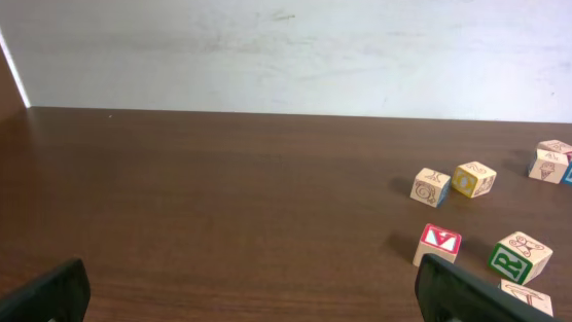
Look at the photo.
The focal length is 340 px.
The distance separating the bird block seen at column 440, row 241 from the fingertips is 0.26m.
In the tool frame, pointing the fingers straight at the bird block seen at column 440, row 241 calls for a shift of 0.17m to the right and 0.13m down.
